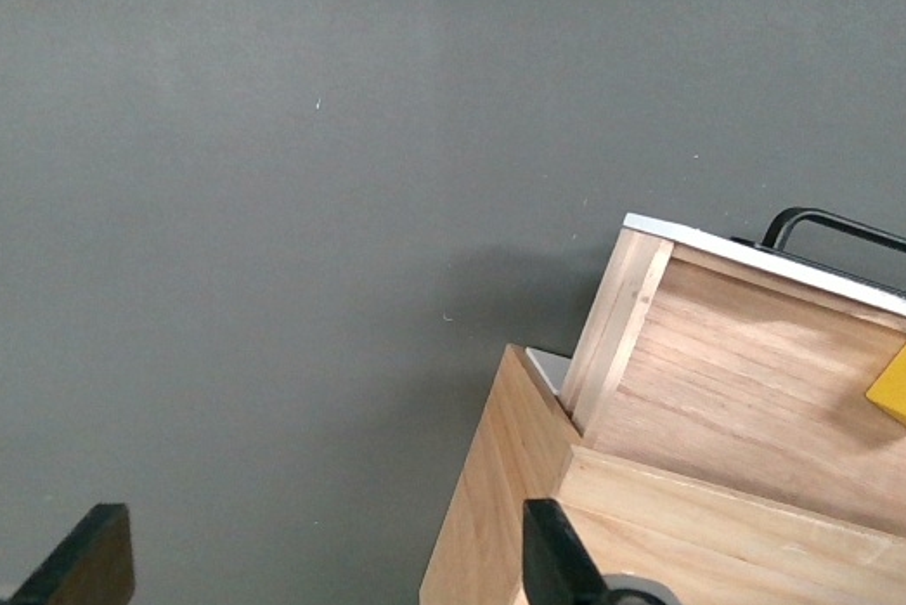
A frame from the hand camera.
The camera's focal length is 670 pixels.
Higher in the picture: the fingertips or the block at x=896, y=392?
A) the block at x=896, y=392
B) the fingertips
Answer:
A
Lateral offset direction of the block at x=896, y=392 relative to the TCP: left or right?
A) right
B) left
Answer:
A
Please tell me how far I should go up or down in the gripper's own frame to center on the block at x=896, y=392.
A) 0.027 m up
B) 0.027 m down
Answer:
B
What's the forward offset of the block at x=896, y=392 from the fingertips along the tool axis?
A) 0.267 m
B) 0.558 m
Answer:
A
